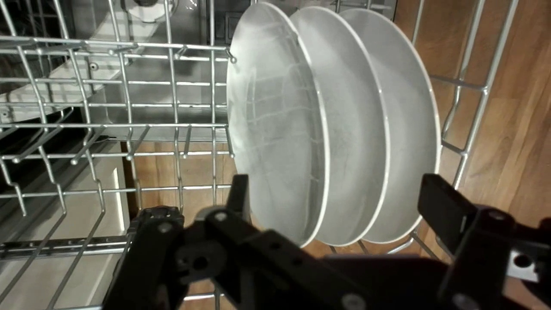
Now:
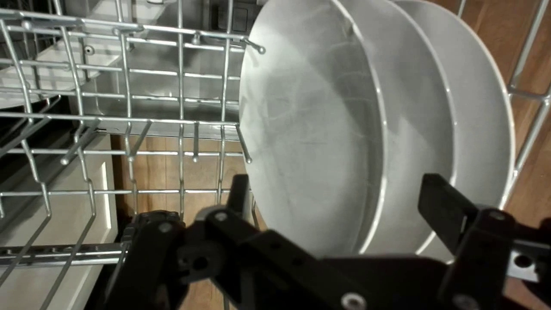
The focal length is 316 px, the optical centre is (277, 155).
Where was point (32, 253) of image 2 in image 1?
[51, 245]
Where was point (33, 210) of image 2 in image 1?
[52, 211]
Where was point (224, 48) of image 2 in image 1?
[209, 58]
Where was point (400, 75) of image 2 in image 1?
[346, 79]
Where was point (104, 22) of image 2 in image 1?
[104, 42]
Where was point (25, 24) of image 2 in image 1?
[38, 48]
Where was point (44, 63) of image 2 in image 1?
[55, 79]
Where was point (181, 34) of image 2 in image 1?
[171, 49]
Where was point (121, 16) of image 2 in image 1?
[118, 36]
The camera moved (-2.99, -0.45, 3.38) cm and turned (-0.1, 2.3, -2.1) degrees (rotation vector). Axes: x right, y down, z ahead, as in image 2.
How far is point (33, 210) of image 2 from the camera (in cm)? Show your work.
Same point in image 1: (52, 211)
Lens distortion: small
With the camera's turn undone = (52, 211) rotated by (0.1, -2.3, 2.1) degrees = (30, 203)
Shift in y = 203 - 210 = -7 px, too small to triangulate
Depth by eye ≈ 46.2 cm
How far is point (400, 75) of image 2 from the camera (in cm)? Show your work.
Same point in image 1: (346, 79)
Lens distortion: small
With the camera's turn undone = (346, 79) rotated by (0.1, -2.3, 2.1) degrees = (336, 81)
Shift in x = 336 - 400 = -64 px
Pixels from centre = 336 - 277 = 59 px
Depth = (focal length × move right - pixels from centre × move ahead) / shift = (316 × (-2.99) - 59 × 3.38) / (-64) = (-944.84 - 199.42) / (-64) = -1144.26 / (-64) = 17.9 cm
